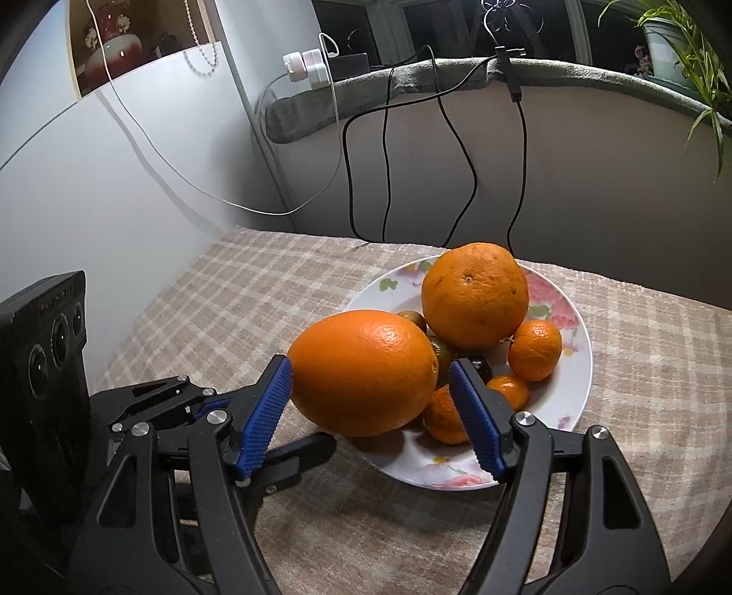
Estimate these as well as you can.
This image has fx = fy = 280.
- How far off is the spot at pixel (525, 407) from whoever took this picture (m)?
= 0.14
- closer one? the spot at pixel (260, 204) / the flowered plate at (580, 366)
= flowered plate at (580, 366)
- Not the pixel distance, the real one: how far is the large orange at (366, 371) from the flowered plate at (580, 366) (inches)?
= 5
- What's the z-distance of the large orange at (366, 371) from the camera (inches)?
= 4
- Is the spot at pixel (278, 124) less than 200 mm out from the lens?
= nope
